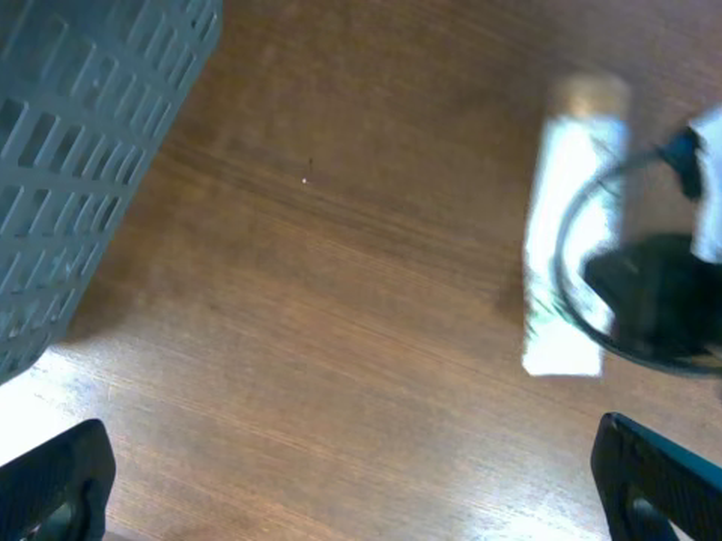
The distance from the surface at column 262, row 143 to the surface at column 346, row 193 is 2.9 inches.
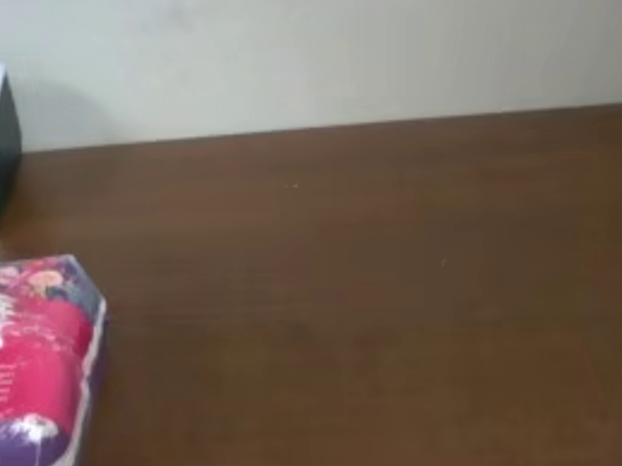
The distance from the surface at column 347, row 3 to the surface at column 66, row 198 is 9.9 inches.
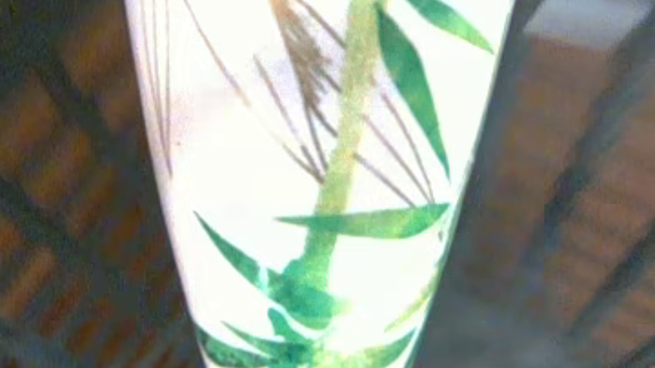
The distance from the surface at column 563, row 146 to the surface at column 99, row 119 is 6.7 inches.
